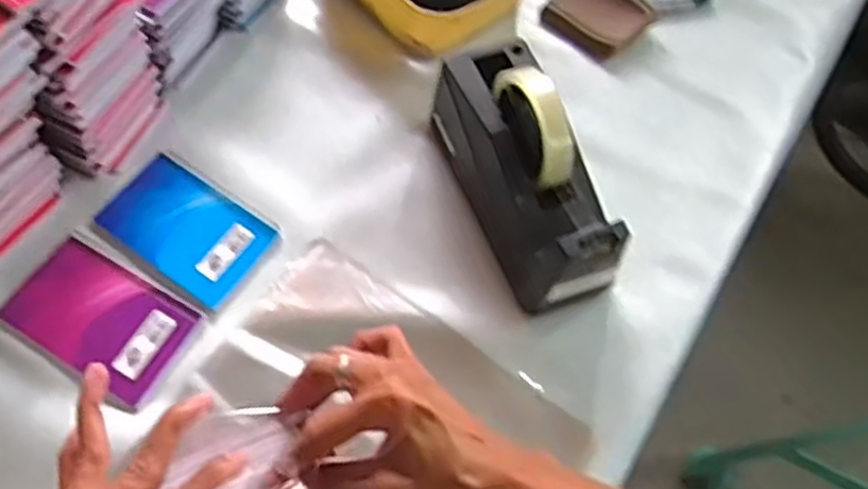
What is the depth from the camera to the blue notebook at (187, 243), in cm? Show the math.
Opposite edges: (122, 188), (248, 278)
Physical span across the view ≈ 12.5 cm
Span in the image = √((248 − 122)² + (278 − 188)²) = 155 px
Focal length ≈ 780 px
Distance from the camera = focal length × physical span ÷ span in the image = 780 × 12.5 ÷ 155 = 62.9 cm
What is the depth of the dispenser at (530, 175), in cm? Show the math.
Opposite edges: (462, 53), (584, 296)
Physical span across the view ≈ 21.3 cm
Span in the image = √((584 − 462)² + (296 − 53)²) = 272 px
Distance from the camera = focal length × physical span ÷ span in the image = 780 × 21.3 ÷ 272 = 61.1 cm
